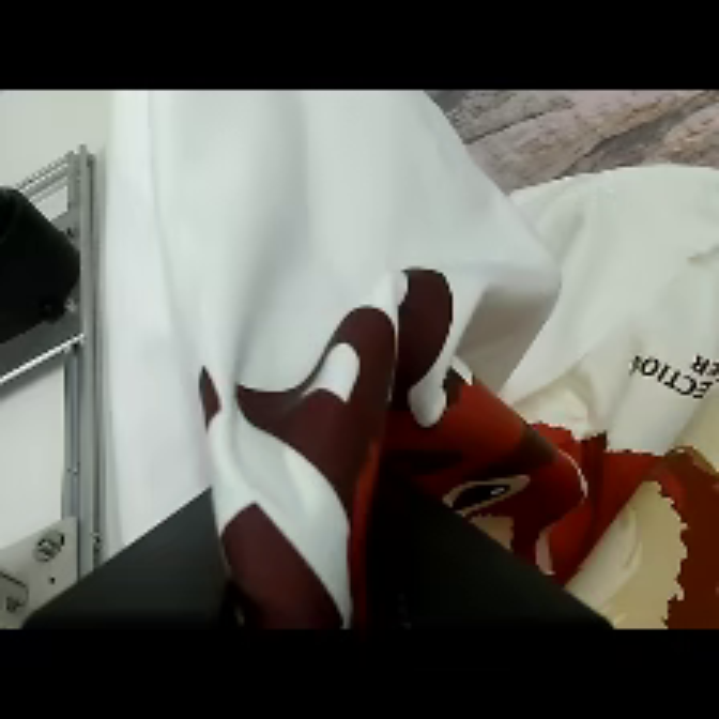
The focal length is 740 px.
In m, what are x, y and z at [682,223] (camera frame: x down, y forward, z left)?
(-0.085, 0.359, -0.181)

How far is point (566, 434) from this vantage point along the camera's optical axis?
1.059 ft

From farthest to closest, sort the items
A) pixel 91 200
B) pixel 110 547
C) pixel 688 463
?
pixel 91 200 > pixel 110 547 > pixel 688 463

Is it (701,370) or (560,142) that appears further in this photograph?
(560,142)

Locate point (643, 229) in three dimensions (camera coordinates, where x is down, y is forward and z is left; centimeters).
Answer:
(-8.2, 36.0, -16.2)

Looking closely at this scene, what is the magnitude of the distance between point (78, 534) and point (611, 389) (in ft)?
1.030

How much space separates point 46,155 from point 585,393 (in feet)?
2.185

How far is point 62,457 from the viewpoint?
20.15 inches

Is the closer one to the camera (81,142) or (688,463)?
(688,463)

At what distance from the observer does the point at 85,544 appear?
44.1cm

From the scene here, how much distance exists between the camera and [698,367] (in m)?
0.318

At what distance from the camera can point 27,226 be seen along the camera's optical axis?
563mm

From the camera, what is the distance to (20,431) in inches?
21.69

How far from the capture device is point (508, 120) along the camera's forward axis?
0.507 metres

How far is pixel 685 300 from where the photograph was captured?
337mm

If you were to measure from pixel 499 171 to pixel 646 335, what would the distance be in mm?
197

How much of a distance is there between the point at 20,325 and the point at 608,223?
442 mm

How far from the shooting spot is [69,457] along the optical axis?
1.647 ft

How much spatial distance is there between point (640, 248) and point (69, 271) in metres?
0.433

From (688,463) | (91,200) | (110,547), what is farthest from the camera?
(91,200)

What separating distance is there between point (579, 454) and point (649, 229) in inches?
4.90

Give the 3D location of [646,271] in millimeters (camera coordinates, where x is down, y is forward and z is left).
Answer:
(-60, 348, -159)

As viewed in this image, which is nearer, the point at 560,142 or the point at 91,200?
the point at 560,142
